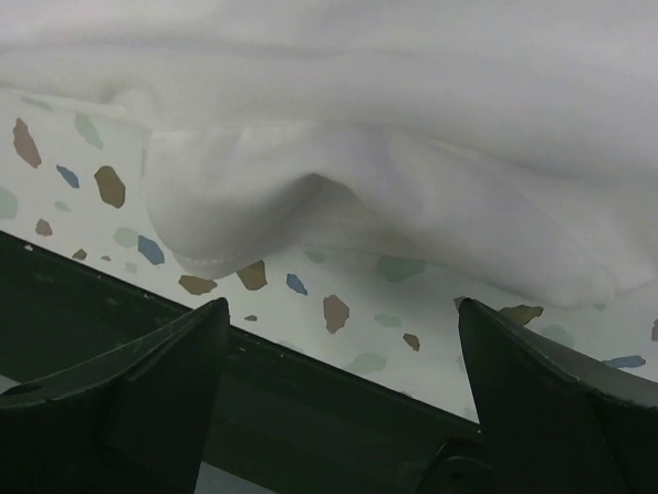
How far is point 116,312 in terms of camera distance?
0.226m

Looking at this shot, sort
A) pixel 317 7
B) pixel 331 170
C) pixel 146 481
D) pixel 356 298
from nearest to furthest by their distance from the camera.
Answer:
pixel 146 481 → pixel 317 7 → pixel 331 170 → pixel 356 298

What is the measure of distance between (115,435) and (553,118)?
5.49 inches

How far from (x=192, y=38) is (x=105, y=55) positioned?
1.46 inches

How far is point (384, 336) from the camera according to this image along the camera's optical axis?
190mm

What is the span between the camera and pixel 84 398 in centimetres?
6.8

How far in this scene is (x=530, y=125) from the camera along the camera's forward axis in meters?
0.133

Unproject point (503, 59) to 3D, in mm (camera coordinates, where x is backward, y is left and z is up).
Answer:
(-127, -52, 56)

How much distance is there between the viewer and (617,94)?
123 millimetres

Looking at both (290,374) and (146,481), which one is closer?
(146,481)

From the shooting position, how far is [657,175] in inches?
5.10

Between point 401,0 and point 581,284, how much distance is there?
114 mm

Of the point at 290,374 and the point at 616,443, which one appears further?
the point at 290,374

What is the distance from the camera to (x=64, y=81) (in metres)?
0.171

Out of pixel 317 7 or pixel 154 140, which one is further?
pixel 154 140

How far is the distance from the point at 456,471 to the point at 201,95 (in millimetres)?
203

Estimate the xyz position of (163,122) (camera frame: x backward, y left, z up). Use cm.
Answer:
(-16.7, 6.3, 4.7)

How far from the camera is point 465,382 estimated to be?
19.0 cm

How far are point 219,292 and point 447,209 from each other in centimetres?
11.1

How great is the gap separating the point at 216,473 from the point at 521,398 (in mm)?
236

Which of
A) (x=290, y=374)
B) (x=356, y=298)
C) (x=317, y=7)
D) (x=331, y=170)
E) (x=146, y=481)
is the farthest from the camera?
(x=290, y=374)

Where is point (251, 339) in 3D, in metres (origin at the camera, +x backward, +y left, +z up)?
(-0.211, 0.037, -0.045)

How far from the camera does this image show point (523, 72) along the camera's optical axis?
0.127 metres
